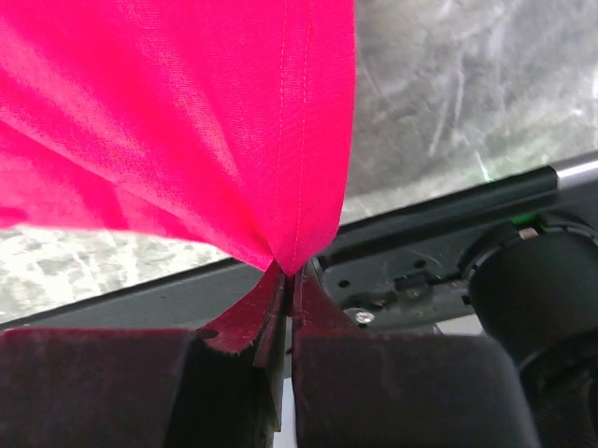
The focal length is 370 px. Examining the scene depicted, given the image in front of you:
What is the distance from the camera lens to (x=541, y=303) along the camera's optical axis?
0.14m

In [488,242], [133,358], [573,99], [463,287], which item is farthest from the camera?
[463,287]

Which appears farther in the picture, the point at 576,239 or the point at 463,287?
the point at 463,287

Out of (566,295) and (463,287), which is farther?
(463,287)

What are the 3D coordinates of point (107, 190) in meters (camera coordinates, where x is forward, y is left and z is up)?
(0.168, 0.091, 0.014)

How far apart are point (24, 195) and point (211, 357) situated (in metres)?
0.17

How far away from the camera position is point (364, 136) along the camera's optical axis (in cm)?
15.3

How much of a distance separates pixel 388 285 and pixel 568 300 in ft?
0.27

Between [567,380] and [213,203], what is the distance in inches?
6.08

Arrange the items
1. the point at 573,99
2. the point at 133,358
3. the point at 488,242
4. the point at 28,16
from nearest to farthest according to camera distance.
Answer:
1. the point at 133,358
2. the point at 28,16
3. the point at 573,99
4. the point at 488,242

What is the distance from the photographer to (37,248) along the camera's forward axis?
7.27 inches

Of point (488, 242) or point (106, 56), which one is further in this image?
point (488, 242)

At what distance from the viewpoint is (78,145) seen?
0.489ft

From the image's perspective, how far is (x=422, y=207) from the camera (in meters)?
0.18

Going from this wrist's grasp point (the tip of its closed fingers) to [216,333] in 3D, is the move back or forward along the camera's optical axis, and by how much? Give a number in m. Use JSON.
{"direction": "back", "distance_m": 0.075}

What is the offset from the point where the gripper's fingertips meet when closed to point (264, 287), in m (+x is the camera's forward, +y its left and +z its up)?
(-0.040, 0.007, -0.001)

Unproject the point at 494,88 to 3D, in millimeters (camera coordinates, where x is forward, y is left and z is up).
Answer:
(142, -73, 52)

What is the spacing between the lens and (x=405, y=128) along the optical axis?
0.496 feet

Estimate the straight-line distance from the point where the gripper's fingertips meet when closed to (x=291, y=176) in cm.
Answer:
4.2

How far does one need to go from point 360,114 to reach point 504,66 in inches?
2.20

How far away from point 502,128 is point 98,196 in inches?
7.11

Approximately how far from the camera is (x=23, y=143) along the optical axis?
15.2 cm

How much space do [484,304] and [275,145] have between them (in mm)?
119

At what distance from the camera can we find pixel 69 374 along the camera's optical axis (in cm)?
3.2

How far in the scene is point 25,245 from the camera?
0.600ft

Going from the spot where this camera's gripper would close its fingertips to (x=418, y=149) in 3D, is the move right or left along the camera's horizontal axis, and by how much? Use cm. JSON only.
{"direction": "right", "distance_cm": 5.3}

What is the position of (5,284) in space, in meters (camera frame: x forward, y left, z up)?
(0.200, 0.165, -0.034)
